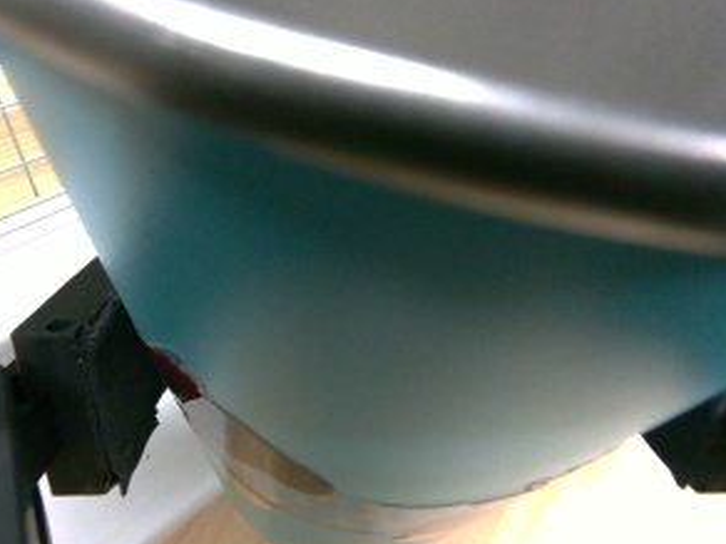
Q: If I'm looking through this camera, how far away is the surface at [225, 512] (mm)? Leave out the unit.
A: 175
Q: For the log: distance between the surface at [647, 468] and the surface at [160, 455] (mm)? Leave out the unit.
A: 187
Q: I want to know how far the surface at [160, 455] is from the camera. I need it in mm. Leave out the unit.
A: 186
